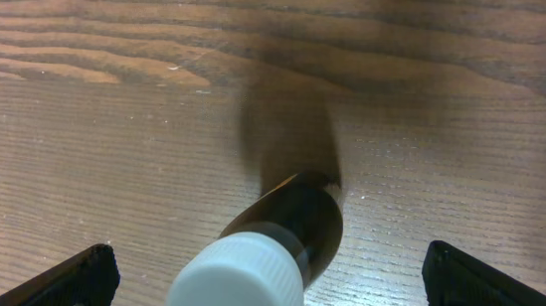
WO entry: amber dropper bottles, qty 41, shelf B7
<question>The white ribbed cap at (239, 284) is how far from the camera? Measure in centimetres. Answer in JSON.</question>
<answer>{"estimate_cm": 8.2}</answer>
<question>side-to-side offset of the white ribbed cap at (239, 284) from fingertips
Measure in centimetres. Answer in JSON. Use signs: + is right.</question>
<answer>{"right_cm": -0.5}</answer>
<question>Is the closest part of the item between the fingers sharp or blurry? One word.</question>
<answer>Blurry</answer>
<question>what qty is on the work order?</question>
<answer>41 bottles</answer>
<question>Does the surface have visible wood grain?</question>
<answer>Yes, it does</answer>
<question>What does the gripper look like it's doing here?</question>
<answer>It seems to be lining up to grasp a small dark bottle with a white cap.</answer>
